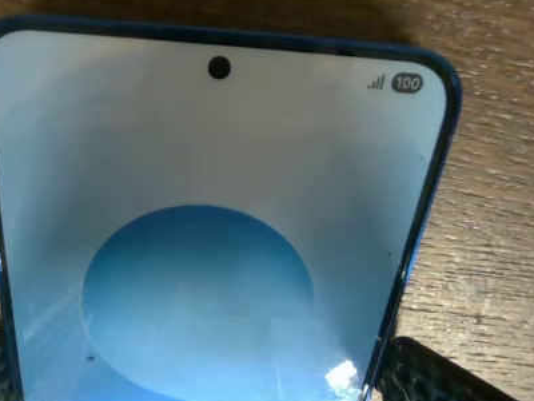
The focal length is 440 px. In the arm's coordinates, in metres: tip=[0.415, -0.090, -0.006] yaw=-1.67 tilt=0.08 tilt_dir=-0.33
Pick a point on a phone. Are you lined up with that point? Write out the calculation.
Phone: at (214, 159)
Going straight down, the gripper lands at: (203, 356)
Error right in the picture ≈ 0.001 m
Error up in the picture ≈ 0.046 m
Picture right, in the arm's axes = (cos(yaw), sin(yaw)) = (cos(-1.67), sin(-1.67)) = (-0.099, -0.995)
Picture up, in the arm's axes = (-sin(yaw), cos(yaw)) = (0.995, -0.099)
Move = error right × picture right + error up × picture up = 0.001 × (-0.099, -0.995) + 0.046 × (0.995, -0.099) = (0.046, -0.006) m
Target = tip + move = (0.415, -0.090) + (0.046, -0.006) = (0.461, -0.096) m
Length of the move = √(0.046² + (-0.006)²) = 0.046 m
Lined up (within 0.02 m)? 0.046 ≥ 0.02, so no
